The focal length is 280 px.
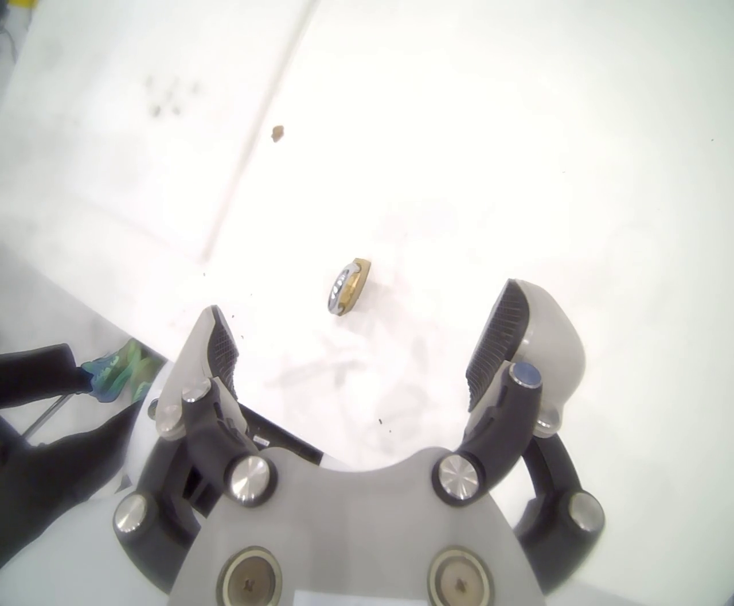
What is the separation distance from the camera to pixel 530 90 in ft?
0.647

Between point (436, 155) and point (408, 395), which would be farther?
point (408, 395)

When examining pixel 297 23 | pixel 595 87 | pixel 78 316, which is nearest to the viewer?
pixel 595 87

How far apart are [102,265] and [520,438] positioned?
0.390 metres

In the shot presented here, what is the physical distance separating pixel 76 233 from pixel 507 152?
1.431ft

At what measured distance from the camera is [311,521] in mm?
52

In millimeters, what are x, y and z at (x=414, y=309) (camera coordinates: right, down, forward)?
(42, 14, 228)

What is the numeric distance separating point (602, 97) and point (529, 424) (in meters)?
0.252

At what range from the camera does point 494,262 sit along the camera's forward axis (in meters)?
0.213

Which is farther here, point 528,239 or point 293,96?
point 293,96

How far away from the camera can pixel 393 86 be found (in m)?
0.215

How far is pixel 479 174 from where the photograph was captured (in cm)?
21.0

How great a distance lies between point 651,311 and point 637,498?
158mm

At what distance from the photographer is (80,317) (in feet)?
3.335

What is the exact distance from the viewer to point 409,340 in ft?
0.757

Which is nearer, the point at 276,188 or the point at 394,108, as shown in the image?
the point at 394,108

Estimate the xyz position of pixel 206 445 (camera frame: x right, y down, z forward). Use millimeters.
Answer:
(-39, 39, 68)

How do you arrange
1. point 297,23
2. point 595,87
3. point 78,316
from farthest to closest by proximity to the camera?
1. point 78,316
2. point 297,23
3. point 595,87

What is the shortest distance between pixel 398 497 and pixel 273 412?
0.236 m

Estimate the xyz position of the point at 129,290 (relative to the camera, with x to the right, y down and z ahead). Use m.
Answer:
(-0.244, -0.002, 0.280)

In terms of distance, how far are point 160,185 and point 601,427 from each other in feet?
1.449

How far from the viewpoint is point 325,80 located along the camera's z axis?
224 millimetres

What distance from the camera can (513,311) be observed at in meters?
0.094
